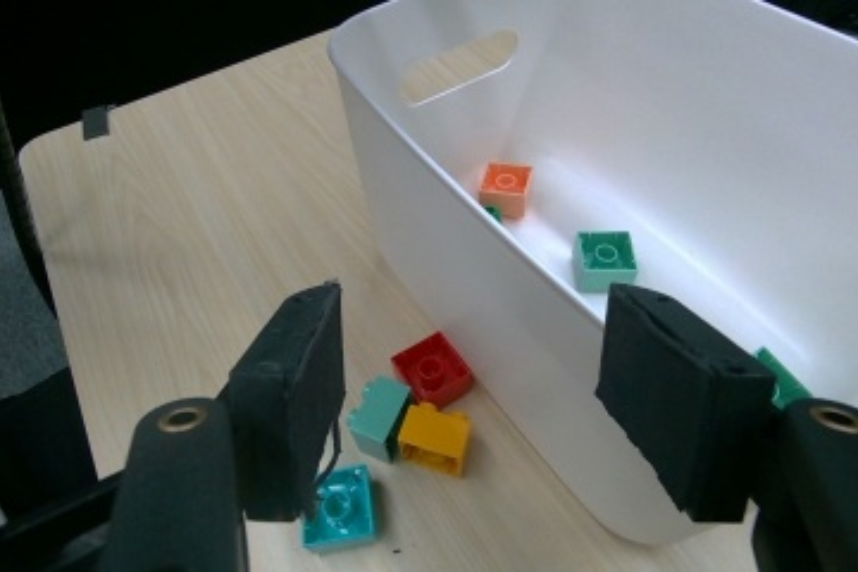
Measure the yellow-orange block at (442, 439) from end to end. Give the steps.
True span ≈ 3.1 cm
Edges: (401, 427), (465, 446)
Span in pixels = √((465 - 401)² + (446 - 427)²) = 67 px
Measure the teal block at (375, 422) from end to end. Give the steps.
True span ≈ 3.7 cm
Edges: (367, 453), (388, 380)
Span in pixels = √((388 - 367)² + (453 - 380)²) = 76 px
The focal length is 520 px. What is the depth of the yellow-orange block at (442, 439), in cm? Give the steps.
Distance from the camera = focal length · true span / span in pixels = 520 · 3.1 / 67 = 24.1 cm
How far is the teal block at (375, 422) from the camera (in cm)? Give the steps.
Distance from the camera = focal length · true span / span in pixels = 520 · 3.7 / 76 = 25.3 cm
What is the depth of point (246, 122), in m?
0.448
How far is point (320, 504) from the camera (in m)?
0.244
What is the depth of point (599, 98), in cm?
33.0
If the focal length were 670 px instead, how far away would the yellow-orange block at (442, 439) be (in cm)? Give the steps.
Distance from the camera = focal length · true span / span in pixels = 670 · 3.1 / 67 = 31.0 cm
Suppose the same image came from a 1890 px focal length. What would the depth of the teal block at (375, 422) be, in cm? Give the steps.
Distance from the camera = focal length · true span / span in pixels = 1890 · 3.7 / 76 = 92.0 cm
